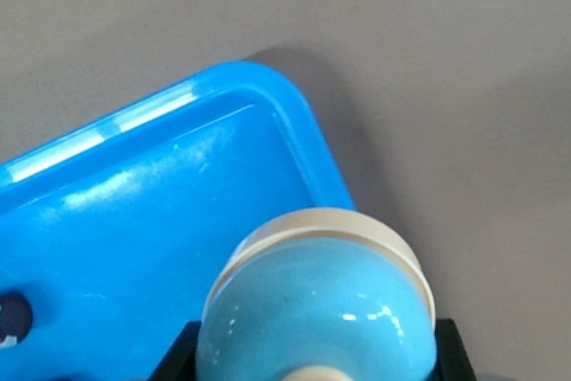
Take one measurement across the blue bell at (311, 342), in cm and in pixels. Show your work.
Physical size ≈ 5.6 cm
Edge pixels: (197, 342), (435, 342)
Apparent size = 435 − 197 = 238 px
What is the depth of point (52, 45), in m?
0.29
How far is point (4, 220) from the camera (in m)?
0.31
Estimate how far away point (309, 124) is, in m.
0.25
